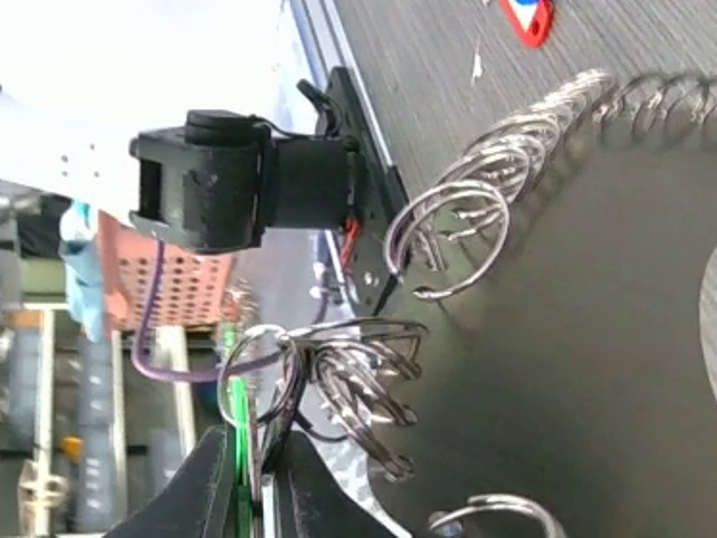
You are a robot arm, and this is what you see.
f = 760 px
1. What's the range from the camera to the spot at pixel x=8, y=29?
71.3 cm from the camera.
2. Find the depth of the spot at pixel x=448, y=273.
41.3 cm from the camera.
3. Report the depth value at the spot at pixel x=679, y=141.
That's 26.6 cm.
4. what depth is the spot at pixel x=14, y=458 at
The camera is 300.6 cm from the spot at pixel x=14, y=458.
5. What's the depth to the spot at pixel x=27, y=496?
It's 292.8 cm away.
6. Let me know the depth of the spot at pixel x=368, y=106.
Roughly 54.5 cm from the viewpoint.
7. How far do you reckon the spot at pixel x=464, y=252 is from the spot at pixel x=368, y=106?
It comes to 18.6 cm.
